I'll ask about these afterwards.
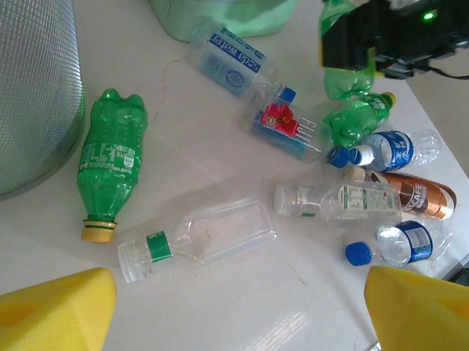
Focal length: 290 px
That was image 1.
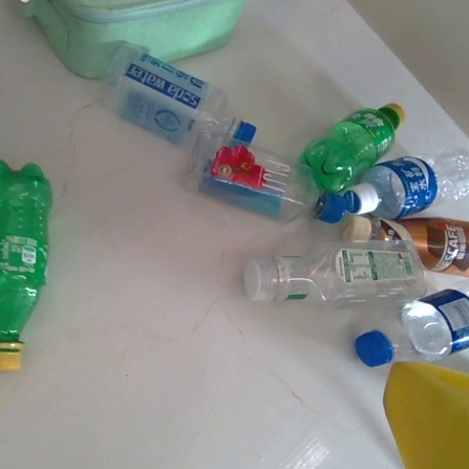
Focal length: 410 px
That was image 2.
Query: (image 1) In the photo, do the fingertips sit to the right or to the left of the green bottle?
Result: Right.
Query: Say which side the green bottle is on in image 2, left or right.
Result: Left.
